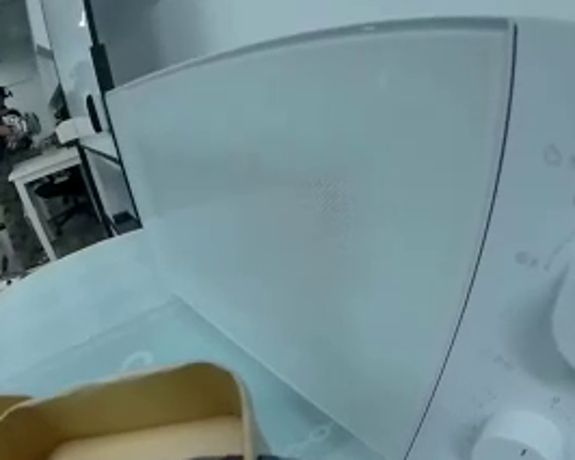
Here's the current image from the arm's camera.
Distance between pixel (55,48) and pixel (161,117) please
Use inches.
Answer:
70.8
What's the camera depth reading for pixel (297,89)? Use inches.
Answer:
5.6
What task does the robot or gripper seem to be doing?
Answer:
Operating or loading a microwave-like appliance
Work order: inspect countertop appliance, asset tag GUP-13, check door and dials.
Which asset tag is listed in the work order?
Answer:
GUP-13
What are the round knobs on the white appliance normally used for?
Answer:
Adjusting its settings
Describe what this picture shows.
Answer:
A close, tilted view of a white appliance with a pale door and round knobs, with a yellow tray-like object in front of it and a room with a white table in the background.
